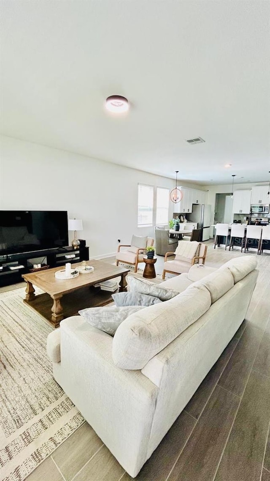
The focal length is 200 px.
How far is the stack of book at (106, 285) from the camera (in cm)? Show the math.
Edge pixels: (93, 286), (117, 280)
True size ~ 39.6 cm
Size in pixels = sqrt((117 - 93)**2 + (286 - 280)**2) = 25 px
Distance = focal length * true size / size in pixels = 200 * 39.6 / 25 = 316.8 cm
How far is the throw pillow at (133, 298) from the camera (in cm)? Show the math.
Edge pixels: (113, 300), (160, 300)
True size ~ 36.0 cm
Size in pixels = 160 - 113 = 47 px
Distance = focal length * true size / size in pixels = 200 * 36.0 / 47 = 153.2 cm
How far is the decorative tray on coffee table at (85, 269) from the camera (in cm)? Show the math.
Edge pixels: (75, 269), (94, 268)
True size ~ 28.5 cm
Size in pixels = sqrt((94 - 75)**2 + (269 - 268)**2) = 19 px
Distance = focal length * true size / size in pixels = 200 * 28.5 / 19 = 300.0 cm
